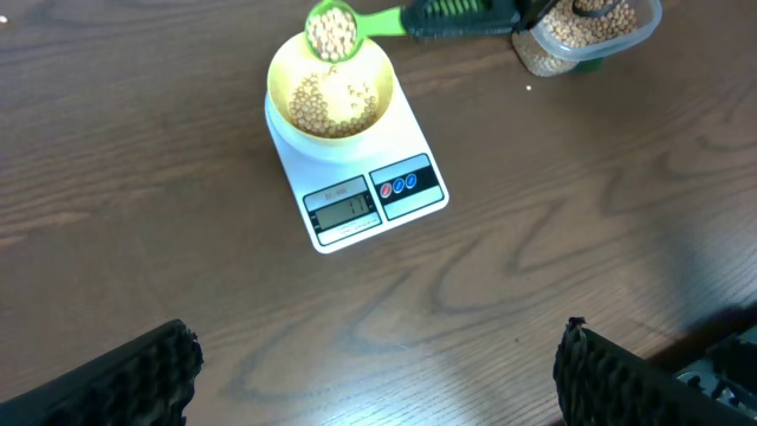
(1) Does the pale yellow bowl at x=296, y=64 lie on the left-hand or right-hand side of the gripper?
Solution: left
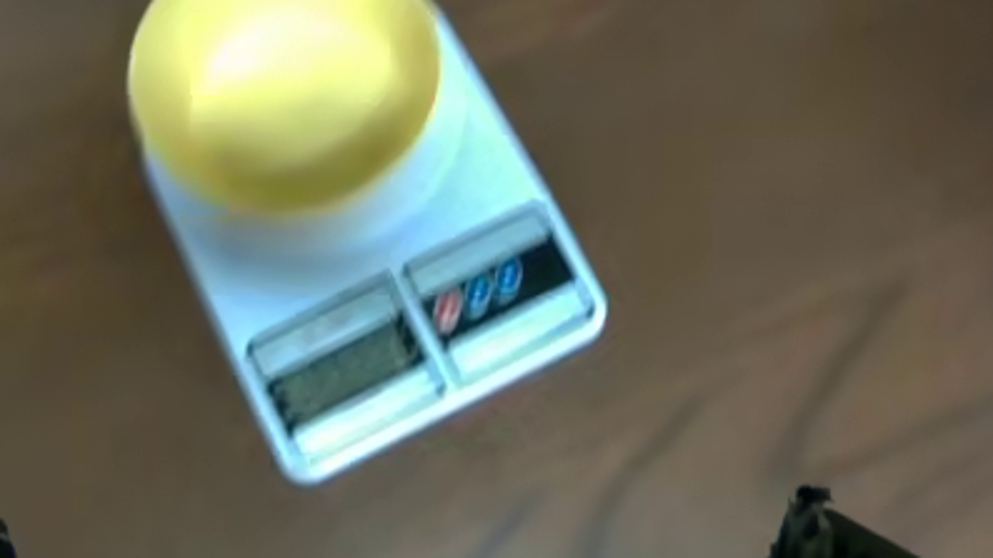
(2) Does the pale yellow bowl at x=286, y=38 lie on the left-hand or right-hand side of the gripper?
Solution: left
